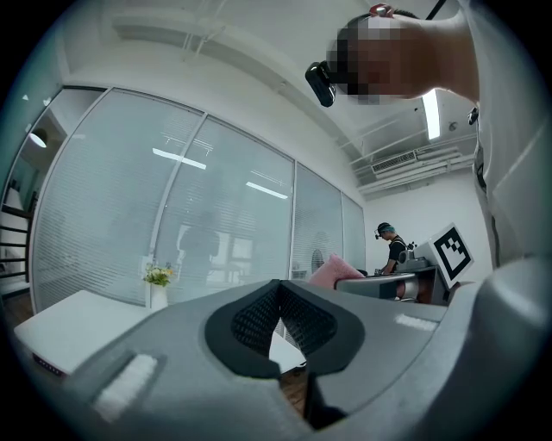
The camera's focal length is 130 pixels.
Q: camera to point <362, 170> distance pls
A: roughly 292.6cm
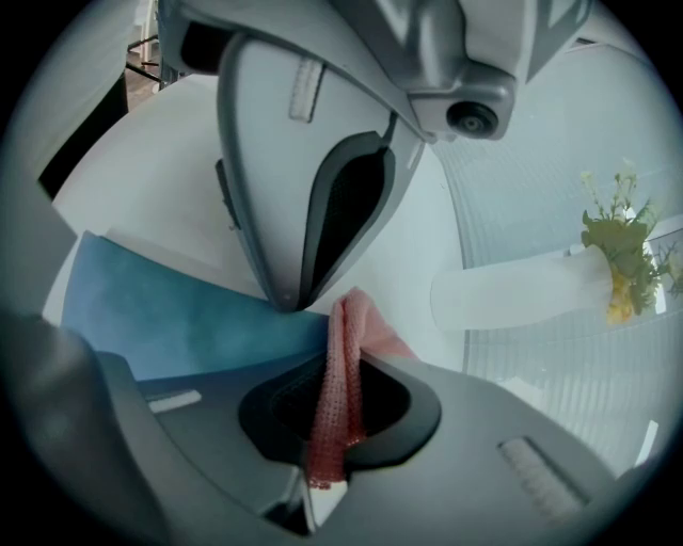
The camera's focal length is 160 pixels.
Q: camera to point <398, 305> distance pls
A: roughly 18.7cm
